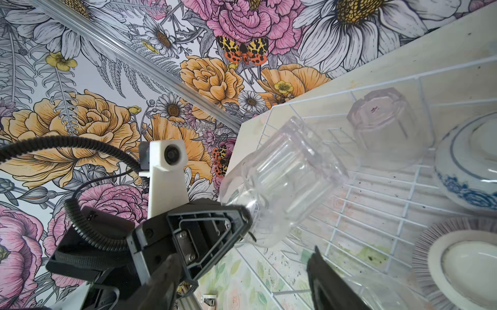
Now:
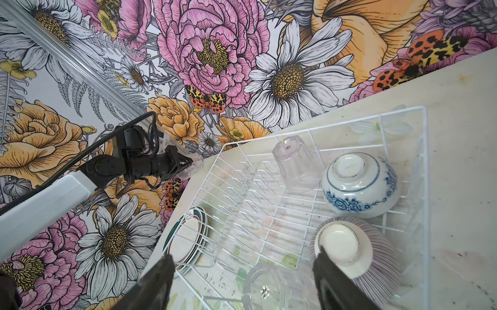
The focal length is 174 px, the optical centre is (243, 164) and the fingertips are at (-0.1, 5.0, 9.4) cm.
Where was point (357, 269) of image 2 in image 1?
out of view
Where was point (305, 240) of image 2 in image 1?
[399, 237]
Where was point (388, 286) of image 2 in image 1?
out of view
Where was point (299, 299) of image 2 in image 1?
out of view
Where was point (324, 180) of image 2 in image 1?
[442, 156]
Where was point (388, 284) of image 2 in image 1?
out of view
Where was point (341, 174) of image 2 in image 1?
[491, 154]
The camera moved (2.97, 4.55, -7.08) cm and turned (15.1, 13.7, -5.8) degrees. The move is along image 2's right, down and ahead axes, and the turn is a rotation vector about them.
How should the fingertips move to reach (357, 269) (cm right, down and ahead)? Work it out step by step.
Match in image 1: out of view, so can't triangulate
Estimated depth ≈ 20.7 cm
Right of the camera ≈ 13.6 cm
Down from the camera ≈ 11.8 cm
Offset = (right, down, depth) − fingertips = (13.6, 11.8, 20.7) − (-0.1, 5.0, 9.4) = (13.7, 6.8, 11.3) cm
Between the fingers? no
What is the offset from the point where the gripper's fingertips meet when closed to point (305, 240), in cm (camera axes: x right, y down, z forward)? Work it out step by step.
Match in image 1: (399, 237)
Lens distortion: small
Without the rotation = (399, 237) rotated by (-15.1, -13.7, 5.8) degrees = (344, 294)
Parallax in y = 294 − 240 = 54 px
Pixels from centre = 294 − 164 = 130 px
Depth = (focal length × move down − pixels from centre × move ahead) / parallax = (174 × 4.55 − 130 × (-7.08)) / 54 = (791.7 − (-920.4)) / 54 = 1712.1 / 54 = 31.7 cm
Right of the camera ≈ 11.2 cm
Down from the camera ≈ 13.0 cm
Offset = (right, down, depth) − fingertips = (11.2, 13.0, 31.7) − (-0.1, 5.0, 9.4) = (11.3, 8.0, 22.3) cm
Between the fingers? no
